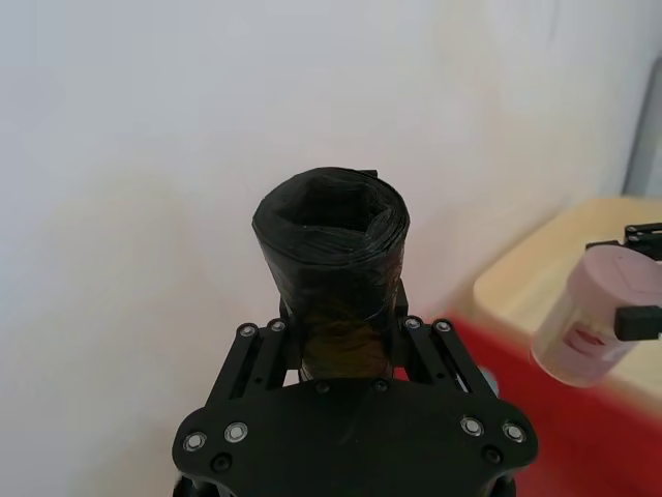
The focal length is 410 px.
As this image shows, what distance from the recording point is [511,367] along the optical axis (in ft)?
1.279

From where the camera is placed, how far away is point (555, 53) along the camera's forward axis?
48.4 cm

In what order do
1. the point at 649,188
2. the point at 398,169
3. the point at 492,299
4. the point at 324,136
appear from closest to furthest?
the point at 324,136 → the point at 398,169 → the point at 492,299 → the point at 649,188

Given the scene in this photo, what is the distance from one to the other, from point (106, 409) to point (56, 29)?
0.205 metres

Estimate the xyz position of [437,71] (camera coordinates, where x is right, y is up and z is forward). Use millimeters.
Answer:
(92, 153, 349)

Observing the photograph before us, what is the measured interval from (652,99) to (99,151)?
97.9cm

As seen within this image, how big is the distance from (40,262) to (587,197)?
77.9 centimetres

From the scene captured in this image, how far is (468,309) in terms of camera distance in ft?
1.540

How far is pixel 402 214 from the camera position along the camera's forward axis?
4.97 inches

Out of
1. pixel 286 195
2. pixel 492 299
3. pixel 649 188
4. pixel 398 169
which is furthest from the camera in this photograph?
pixel 649 188

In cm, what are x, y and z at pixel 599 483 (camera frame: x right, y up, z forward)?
(22.7, -19.6, 34.0)

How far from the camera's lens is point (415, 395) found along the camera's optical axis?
115 mm

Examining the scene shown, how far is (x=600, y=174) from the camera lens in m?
0.722

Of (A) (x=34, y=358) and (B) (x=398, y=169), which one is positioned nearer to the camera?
(A) (x=34, y=358)

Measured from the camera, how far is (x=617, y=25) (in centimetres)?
59.0

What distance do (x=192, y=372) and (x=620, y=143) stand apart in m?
0.833

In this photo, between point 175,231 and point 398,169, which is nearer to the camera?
point 175,231

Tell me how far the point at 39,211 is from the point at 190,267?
8.5 cm

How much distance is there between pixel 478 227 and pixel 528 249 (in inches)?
4.29

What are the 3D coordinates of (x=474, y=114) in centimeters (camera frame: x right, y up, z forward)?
(14.7, 13.9, 41.4)

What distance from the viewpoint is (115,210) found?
0.216 m

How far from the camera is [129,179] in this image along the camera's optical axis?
0.216 m

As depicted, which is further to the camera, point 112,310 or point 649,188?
point 649,188
